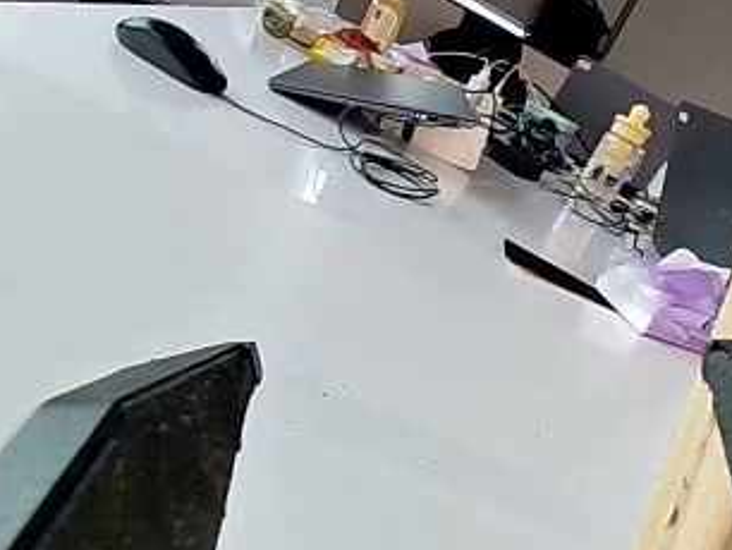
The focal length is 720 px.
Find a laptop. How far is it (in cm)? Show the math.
Pixel: (429, 99)
Edge pixels: (274, 77), (471, 105)
Size in pixels = sqrt((471 - 274)**2 + (105 - 77)**2) = 199 px
True size ~ 24.0 cm
Distance from the camera = focal length * true size / size in pixels = 720 * 24.0 / 199 = 86.8 cm
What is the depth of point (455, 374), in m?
0.400
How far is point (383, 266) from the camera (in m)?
0.493
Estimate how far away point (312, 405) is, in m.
0.305
